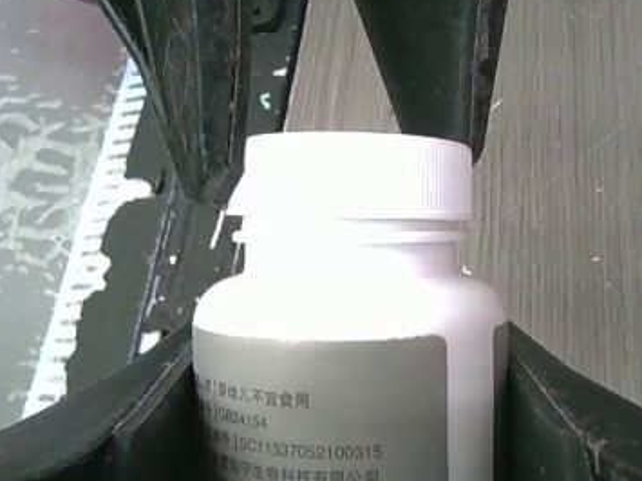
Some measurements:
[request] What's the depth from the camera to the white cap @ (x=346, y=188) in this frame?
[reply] 9.6cm
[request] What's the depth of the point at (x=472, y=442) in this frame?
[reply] 9.7cm
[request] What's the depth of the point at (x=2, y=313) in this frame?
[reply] 44.0cm
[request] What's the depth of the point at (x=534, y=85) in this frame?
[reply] 36.0cm
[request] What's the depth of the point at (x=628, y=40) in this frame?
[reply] 34.8cm
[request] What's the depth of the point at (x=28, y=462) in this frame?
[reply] 7.5cm
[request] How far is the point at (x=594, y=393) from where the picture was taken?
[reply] 9.6cm
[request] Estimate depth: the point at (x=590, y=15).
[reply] 36.3cm
